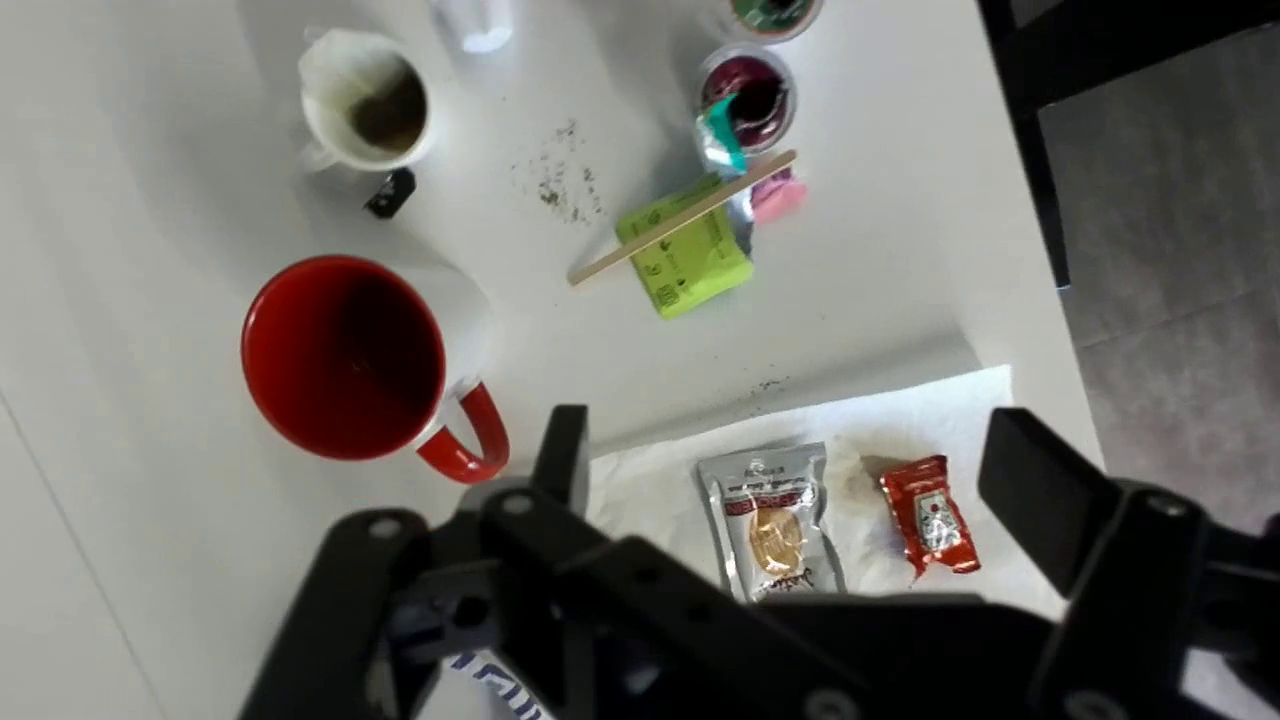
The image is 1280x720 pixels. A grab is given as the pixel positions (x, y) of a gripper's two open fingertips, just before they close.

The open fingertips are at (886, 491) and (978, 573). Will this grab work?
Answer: No

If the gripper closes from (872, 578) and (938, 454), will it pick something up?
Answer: No

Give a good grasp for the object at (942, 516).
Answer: [[900, 449], [950, 585]]

